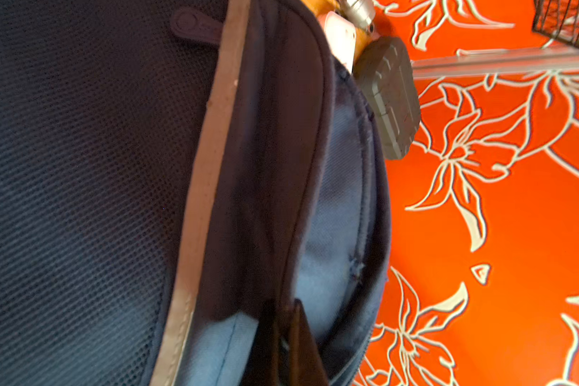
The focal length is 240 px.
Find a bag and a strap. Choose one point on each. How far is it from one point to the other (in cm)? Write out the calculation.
Bag: at (99, 205), depth ~ 8.9 cm
Strap: at (189, 239), depth ~ 9.3 cm
Gap in the image plane ~ 3.4 cm
Depth gap = 9.3 - 8.9 = 0.4 cm
Straight-line distance = sqrt(gap in the image plane**2 + depth gap**2) = sqrt(3.4**2 + 0.4**2) = 3.4 cm
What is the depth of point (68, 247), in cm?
8.4
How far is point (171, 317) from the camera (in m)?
0.086
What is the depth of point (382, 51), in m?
0.450
